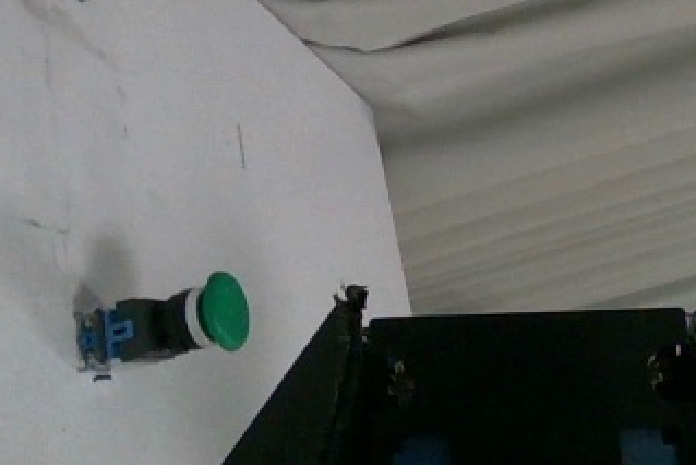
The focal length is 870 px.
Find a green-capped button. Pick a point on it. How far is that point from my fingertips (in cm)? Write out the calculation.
Where the fingertips would meet: at (510, 306), depth ≈ 10.2 cm
Green-capped button: at (221, 302), depth ≈ 41.5 cm
Forward = object depth - fingertip depth = 41.5 - 10.2 = 31.3 cm
Right of the fingertips ≈ -11.0 cm
Down from the fingertips ≈ 6.4 cm
Distance = √(forward² + right² + down²) = √(31.3² + (-11.0)² + 6.4²) = 33.8 cm
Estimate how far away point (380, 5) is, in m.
0.79
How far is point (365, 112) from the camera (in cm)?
101.6
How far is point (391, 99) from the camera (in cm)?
97.4
